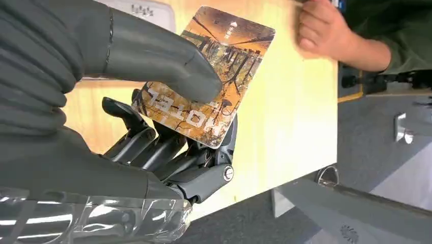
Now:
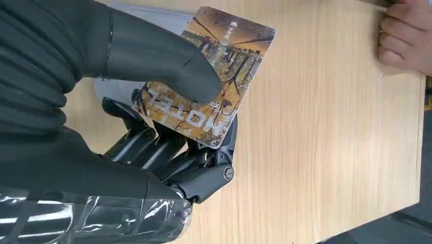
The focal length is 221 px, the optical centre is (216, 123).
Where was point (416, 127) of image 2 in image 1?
[332, 103]
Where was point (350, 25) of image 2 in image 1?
[275, 16]
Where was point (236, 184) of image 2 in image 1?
hidden
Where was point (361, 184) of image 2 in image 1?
[290, 148]
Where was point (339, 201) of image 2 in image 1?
[272, 162]
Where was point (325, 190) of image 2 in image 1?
[259, 152]
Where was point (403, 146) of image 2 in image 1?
[323, 118]
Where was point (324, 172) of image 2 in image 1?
[258, 137]
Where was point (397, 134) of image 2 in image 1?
[317, 108]
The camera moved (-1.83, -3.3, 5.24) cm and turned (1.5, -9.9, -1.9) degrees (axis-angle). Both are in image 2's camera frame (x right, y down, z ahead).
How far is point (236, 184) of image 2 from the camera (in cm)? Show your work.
Match in image 1: hidden, so can't triangulate
Estimated depth ≈ 25.6 cm
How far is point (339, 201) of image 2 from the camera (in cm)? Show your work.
Match in image 1: (272, 162)
Lens distortion: small
With the camera's turn undone = (272, 162) rotated by (-1.5, 9.9, 1.9) degrees = (314, 173)
Parallax in y = 173 - 201 = -28 px
Pixels from centre = 173 - 123 = 50 px
Depth = (focal length · move down - pixels from centre · move ahead) / parallax = (221 · (-3.3) - 50 · 5.24) / (-28) = (-729.3 - 262) / (-28) = -991.3 / (-28) = 35.4 cm
